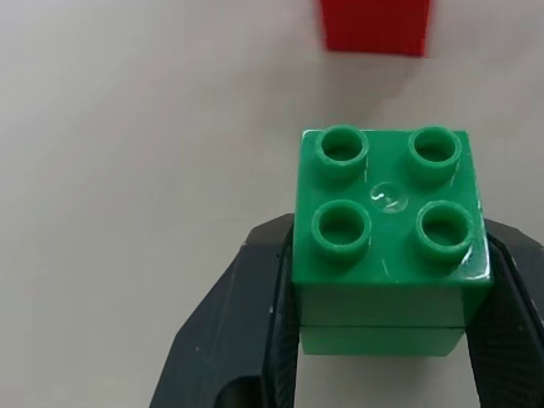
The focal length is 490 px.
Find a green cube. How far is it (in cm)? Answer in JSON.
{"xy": [388, 228], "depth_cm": 7.9}
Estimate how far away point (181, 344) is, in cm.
6.3
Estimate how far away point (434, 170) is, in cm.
8.0
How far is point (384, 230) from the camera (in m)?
0.08
